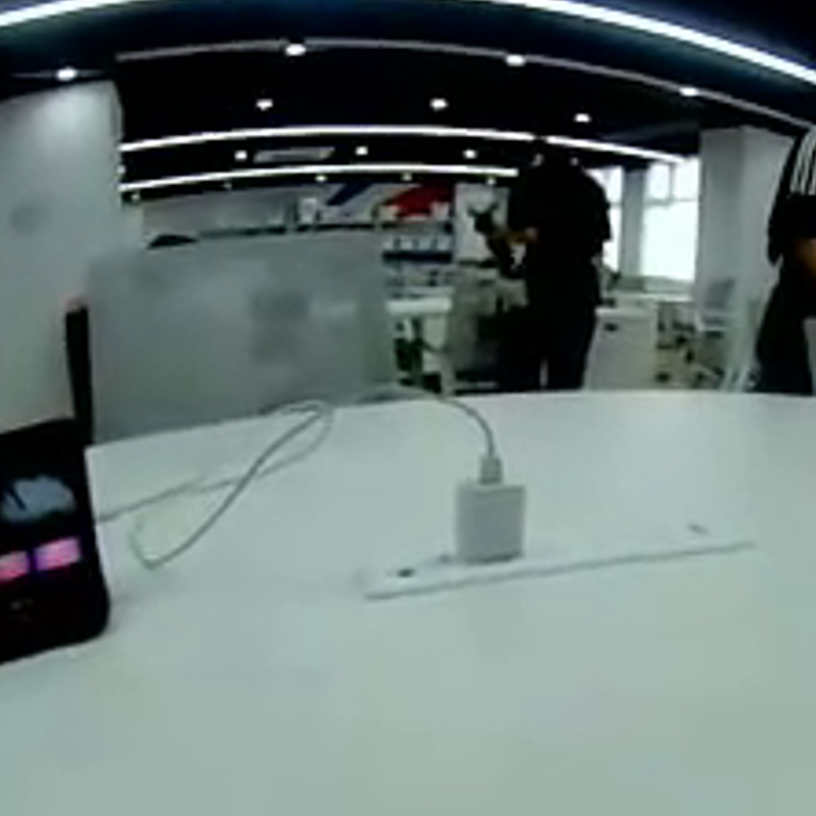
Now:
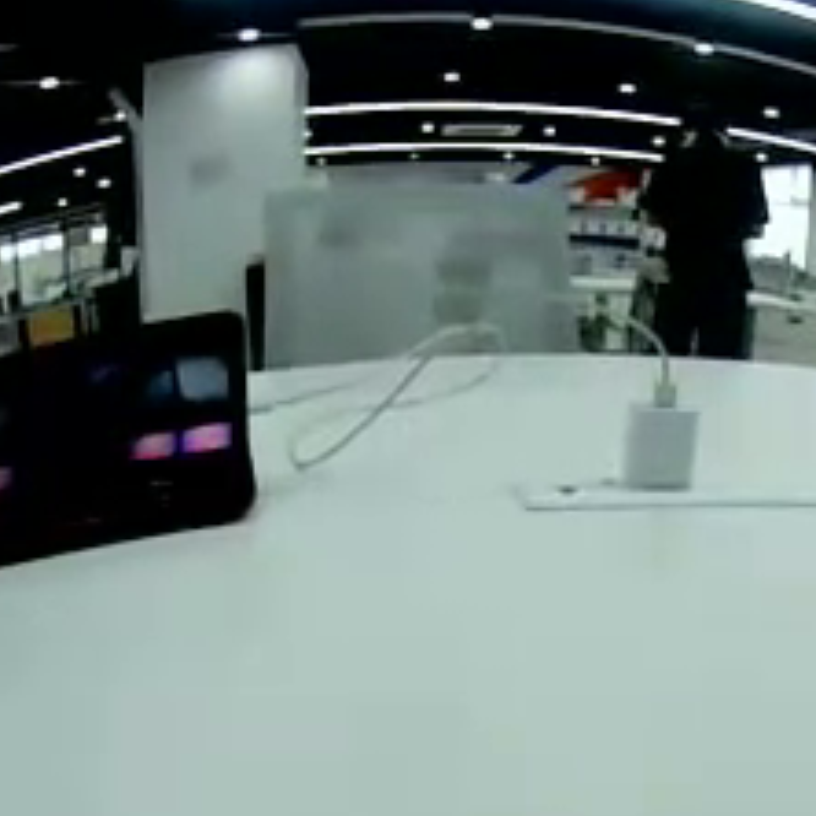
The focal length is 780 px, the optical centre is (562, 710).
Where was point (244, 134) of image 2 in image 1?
[62, 176]
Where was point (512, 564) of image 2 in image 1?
[367, 662]
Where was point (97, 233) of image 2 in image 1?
out of view
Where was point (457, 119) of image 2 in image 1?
[270, 145]
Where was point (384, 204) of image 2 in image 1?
[203, 257]
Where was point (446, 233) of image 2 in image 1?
[266, 285]
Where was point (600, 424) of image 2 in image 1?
[432, 499]
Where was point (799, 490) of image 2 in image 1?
[629, 541]
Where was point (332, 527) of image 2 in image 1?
[189, 635]
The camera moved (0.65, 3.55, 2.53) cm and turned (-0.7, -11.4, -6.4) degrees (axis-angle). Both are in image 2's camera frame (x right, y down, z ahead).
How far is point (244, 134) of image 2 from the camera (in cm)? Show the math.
Same point in image 1: (62, 176)
Lens distortion: too large to triangulate
Depth by eye ≈ 339.0 cm
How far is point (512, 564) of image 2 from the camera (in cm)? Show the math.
Same point in image 1: (367, 662)
Lens distortion: small
Without the rotation = (367, 662) rotated by (0.7, 11.4, 6.4) degrees = (533, 642)
Shift in y = 642 - 564 = 78 px
Pixels from centre = 642 - 710 = -68 px
Depth = (focal length · move down - pixels from centre · move ahead) / shift = (780 · 3.55 - (-68) · 2.53) / 78 = (2769 - (-172.04)) / 78 = 2941.04 / 78 = 37.7 cm
